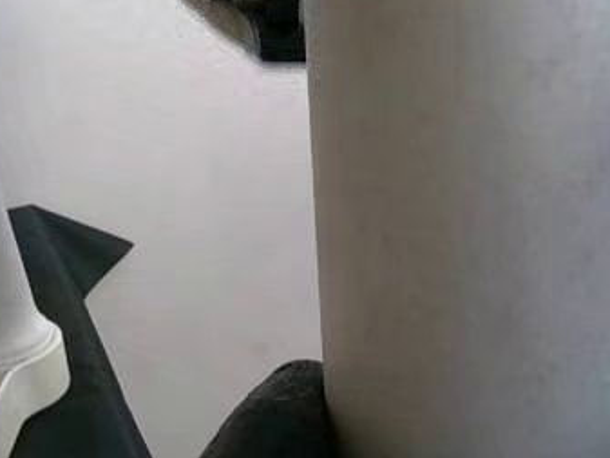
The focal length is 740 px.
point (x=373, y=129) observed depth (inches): 3
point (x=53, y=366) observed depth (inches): 18
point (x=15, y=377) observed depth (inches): 17
